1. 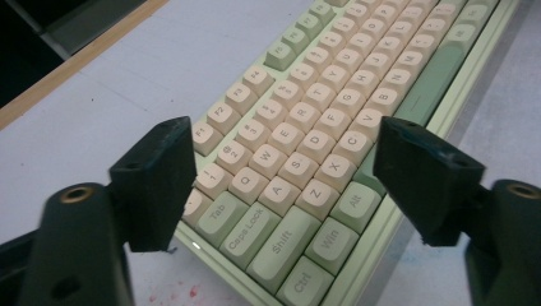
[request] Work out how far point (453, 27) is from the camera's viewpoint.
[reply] 0.191 metres
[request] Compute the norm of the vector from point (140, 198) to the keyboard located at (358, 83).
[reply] 0.149 metres
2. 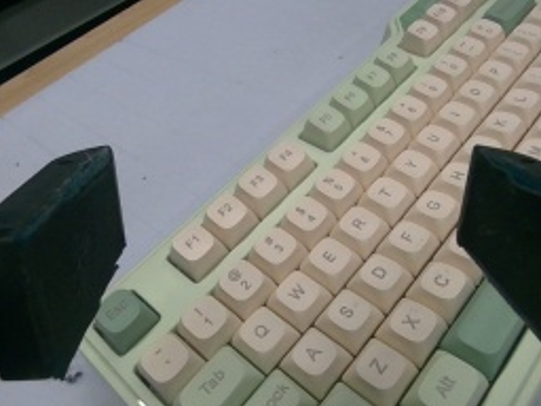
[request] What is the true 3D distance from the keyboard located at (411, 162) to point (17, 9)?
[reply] 1.637 metres
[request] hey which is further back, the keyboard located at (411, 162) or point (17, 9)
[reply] Point (17, 9)
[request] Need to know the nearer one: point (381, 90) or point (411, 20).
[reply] Point (381, 90)
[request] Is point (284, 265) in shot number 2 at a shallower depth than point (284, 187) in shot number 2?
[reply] Yes
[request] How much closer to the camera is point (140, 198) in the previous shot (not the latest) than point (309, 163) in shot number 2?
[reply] 0.130 metres
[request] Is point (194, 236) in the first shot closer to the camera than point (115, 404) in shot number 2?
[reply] Yes
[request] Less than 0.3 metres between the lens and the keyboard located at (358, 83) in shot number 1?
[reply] Yes
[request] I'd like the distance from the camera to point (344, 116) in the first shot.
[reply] 0.166 metres
